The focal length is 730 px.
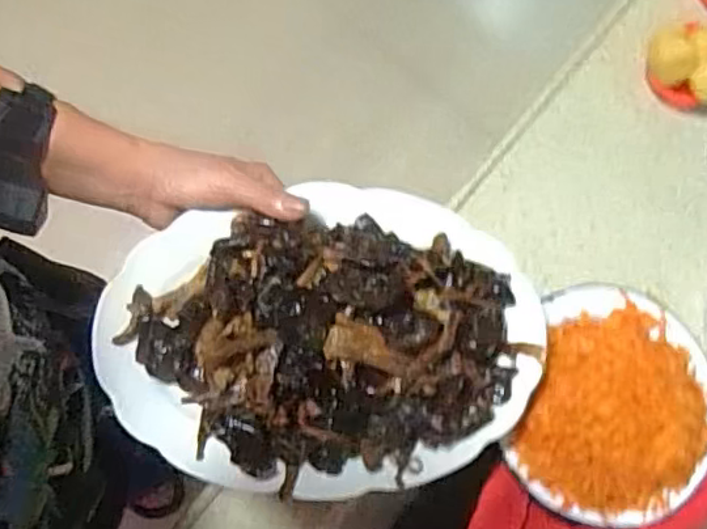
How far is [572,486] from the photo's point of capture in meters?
0.53

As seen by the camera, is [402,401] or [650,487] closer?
[402,401]

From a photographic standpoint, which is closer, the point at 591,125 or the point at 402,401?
the point at 402,401

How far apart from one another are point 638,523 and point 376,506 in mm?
206

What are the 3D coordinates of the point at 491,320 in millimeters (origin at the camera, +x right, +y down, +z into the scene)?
(92, 37, 487)

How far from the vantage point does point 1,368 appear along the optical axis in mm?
382

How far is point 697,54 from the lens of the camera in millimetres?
675

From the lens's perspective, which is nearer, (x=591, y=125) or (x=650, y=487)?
(x=650, y=487)

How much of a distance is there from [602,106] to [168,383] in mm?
500

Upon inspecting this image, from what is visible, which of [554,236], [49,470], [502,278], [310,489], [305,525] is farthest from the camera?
[554,236]

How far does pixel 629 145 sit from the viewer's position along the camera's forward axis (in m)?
0.72

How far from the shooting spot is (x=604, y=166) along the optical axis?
0.72 metres

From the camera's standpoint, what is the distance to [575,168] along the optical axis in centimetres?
71.5

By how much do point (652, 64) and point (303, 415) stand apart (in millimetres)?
487

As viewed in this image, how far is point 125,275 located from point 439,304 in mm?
211

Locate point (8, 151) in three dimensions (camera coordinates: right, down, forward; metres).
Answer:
(-0.226, -0.074, 0.475)

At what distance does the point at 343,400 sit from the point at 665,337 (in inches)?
10.74

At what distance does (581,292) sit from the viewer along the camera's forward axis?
56.6cm

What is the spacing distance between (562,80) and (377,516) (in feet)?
1.48

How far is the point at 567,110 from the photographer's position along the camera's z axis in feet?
2.38

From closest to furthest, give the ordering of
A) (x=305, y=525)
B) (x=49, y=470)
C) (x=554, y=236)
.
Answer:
(x=49, y=470), (x=305, y=525), (x=554, y=236)

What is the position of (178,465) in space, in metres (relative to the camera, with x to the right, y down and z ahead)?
(-0.111, 0.127, 0.462)

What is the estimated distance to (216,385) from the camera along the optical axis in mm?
454
